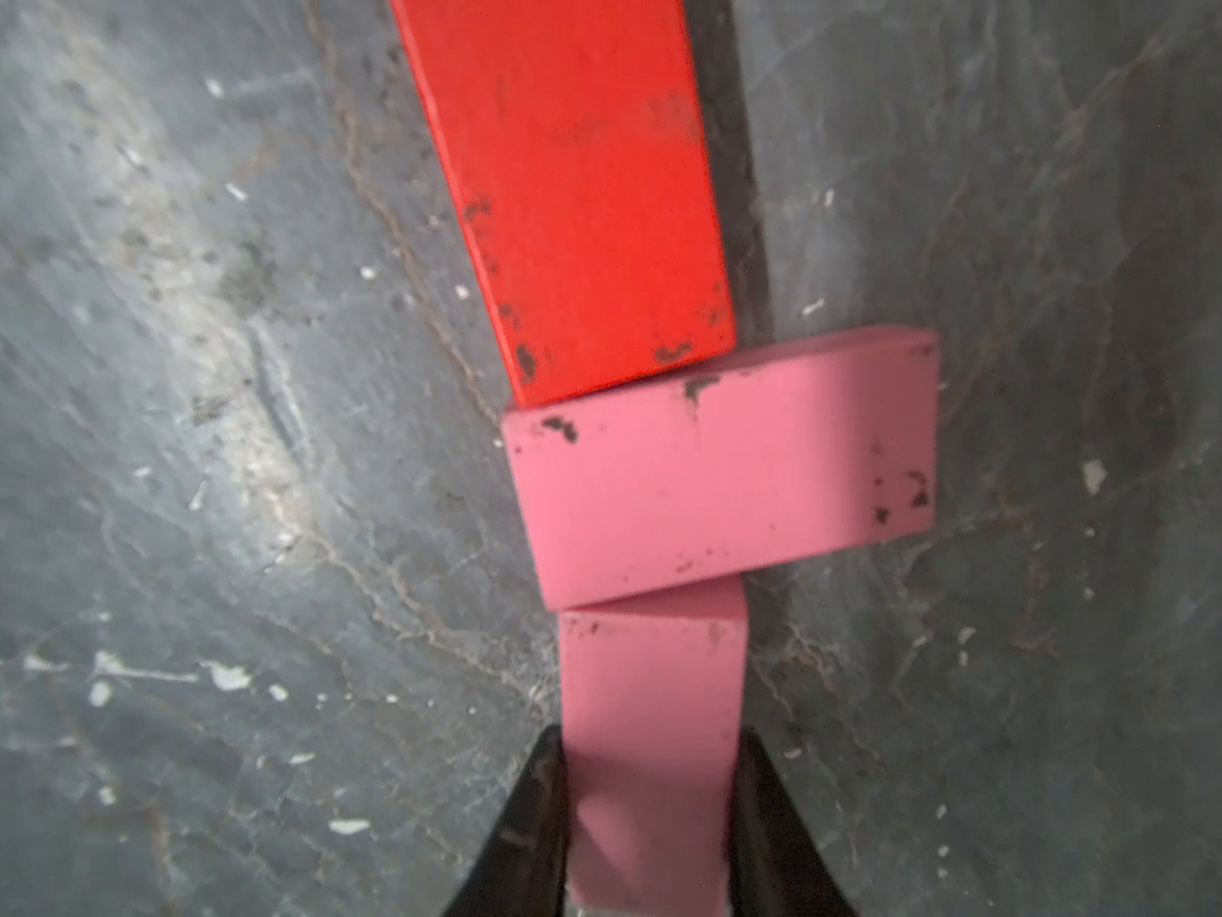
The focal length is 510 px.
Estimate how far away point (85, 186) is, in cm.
6.6
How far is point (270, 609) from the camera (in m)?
0.09
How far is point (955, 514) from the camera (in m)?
0.10
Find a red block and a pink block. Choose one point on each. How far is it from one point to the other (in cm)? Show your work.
Red block: at (554, 87), depth ≈ 5.9 cm
Pink block: at (651, 654), depth ≈ 7.9 cm
Offset across the image ≈ 6.8 cm
Depth offset = 7.9 - 5.9 = 2.0 cm
Straight-line distance = √(offset across the image² + depth offset²) = √(6.8² + 2.0²) = 7.1 cm
